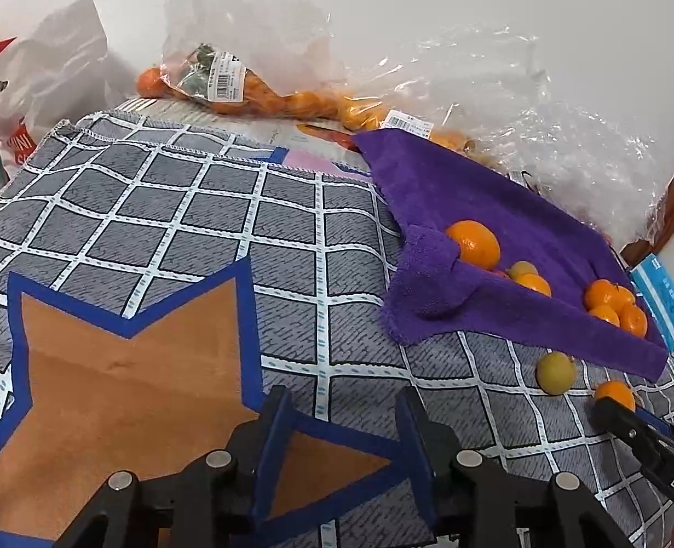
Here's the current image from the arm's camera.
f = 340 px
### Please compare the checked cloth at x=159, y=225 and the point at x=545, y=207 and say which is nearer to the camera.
checked cloth at x=159, y=225

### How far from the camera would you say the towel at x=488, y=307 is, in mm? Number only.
173

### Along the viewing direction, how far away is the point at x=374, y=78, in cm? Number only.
35.6

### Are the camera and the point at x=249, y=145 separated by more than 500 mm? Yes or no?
No

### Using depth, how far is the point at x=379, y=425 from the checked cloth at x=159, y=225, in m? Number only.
0.150

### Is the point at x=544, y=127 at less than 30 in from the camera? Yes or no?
Yes

